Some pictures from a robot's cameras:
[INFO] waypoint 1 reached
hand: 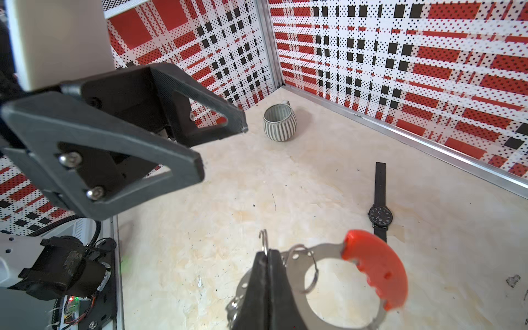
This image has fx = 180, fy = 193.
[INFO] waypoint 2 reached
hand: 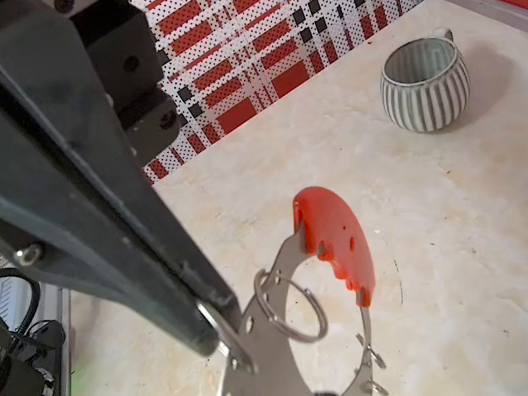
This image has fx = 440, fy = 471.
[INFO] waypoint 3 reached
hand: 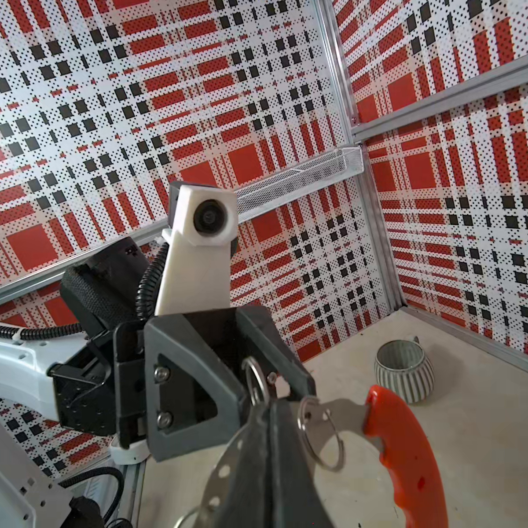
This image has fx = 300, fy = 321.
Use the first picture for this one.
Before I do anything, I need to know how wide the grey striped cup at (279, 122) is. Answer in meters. 0.096
